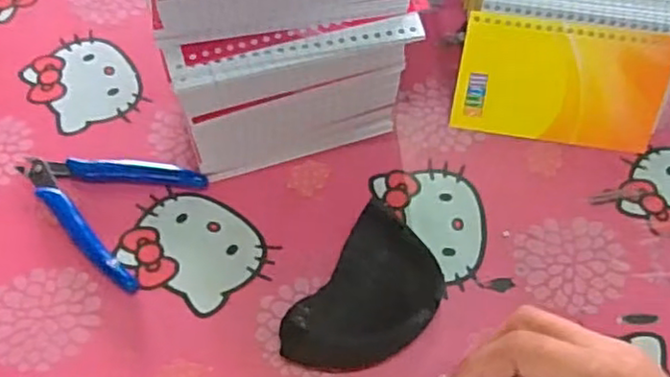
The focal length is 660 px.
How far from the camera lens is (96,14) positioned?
50.9 centimetres

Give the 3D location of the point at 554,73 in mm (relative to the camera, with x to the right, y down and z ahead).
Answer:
(142, -74, 427)

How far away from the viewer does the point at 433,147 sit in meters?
0.45

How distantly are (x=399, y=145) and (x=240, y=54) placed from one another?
0.15 metres

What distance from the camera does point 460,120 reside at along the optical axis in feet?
1.48

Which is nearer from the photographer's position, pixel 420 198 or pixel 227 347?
pixel 227 347

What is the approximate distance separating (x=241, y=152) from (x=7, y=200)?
0.16 metres

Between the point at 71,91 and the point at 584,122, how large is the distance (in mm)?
356

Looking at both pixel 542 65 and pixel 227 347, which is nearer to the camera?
pixel 227 347

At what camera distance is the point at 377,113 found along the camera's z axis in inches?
17.17

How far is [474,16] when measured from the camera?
0.42 metres

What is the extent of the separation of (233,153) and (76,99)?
0.14 meters

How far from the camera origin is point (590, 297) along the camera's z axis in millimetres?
395

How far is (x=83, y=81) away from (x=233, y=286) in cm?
19.7

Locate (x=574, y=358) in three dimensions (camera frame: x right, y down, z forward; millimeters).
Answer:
(92, 65, 254)

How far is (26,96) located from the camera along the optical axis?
470mm

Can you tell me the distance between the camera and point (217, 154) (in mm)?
412

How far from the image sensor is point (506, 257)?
0.41m

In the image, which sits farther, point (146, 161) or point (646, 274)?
point (146, 161)

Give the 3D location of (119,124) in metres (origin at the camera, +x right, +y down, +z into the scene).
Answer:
(-0.150, -0.045, 0.460)

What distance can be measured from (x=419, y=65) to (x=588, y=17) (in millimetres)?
121
